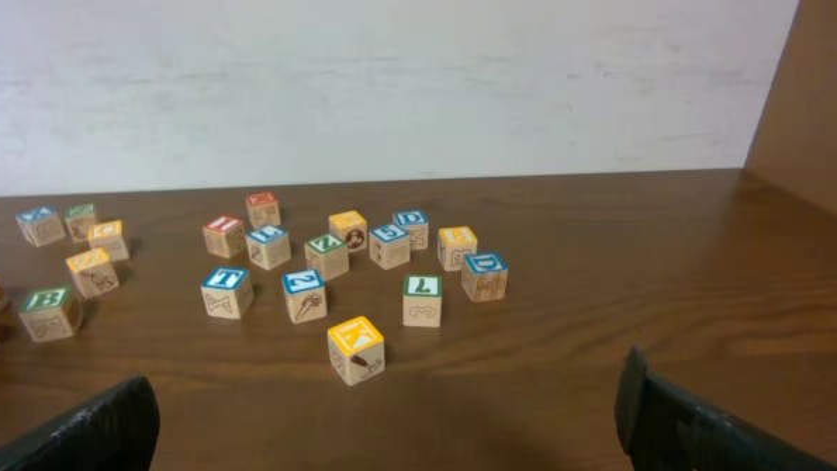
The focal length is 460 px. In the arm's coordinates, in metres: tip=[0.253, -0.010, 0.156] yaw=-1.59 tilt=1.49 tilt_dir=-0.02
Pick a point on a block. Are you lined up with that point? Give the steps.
Block: at (353, 338)
Going straight down, the gripper lands: below the image
Gap right in the image ≈ -0.025 m
Gap up in the image ≈ 0.175 m
Image right, in the arm's axes = (cos(yaw), sin(yaw)) = (cos(-1.59), sin(-1.59)) = (-0.019, -1.000)
Image up, in the arm's axes = (-sin(yaw), cos(yaw)) = (1.000, -0.019)
Move = gap right × image right + gap up × image up = -0.025 × (-0.019, -1.000) + 0.175 × (1.000, -0.019) = (0.175, 0.022) m
Target = tip + move = (0.253, -0.010) + (0.175, 0.022) = (0.428, 0.012) m
Length of the move = √(0.175² + 0.022²) = 0.176 m
Lined up (within 0.02 m)? 0.176 ≥ 0.02, so no
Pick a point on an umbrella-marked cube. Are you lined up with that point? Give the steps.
Umbrella-marked cube: at (422, 288)
Going straight down, the gripper lands: below the image
Gap right in the image ≈ 0.026 m
Gap up in the image ≈ 0.233 m
Image right, in the arm's axes = (cos(yaw), sin(yaw)) = (cos(-1.59), sin(-1.59)) = (-0.019, -1.000)
Image up, in the arm's axes = (-sin(yaw), cos(yaw)) = (1.000, -0.019)
Move = gap right × image right + gap up × image up = 0.026 × (-0.019, -1.000) + 0.233 × (1.000, -0.019) = (0.233, -0.030) m
Target = tip + move = (0.253, -0.010) + (0.233, -0.030) = (0.486, -0.040) m
Length of the move = √(0.233² + (-0.030)²) = 0.235 m
Lined up (within 0.02 m)? 0.235 ≥ 0.02, so no
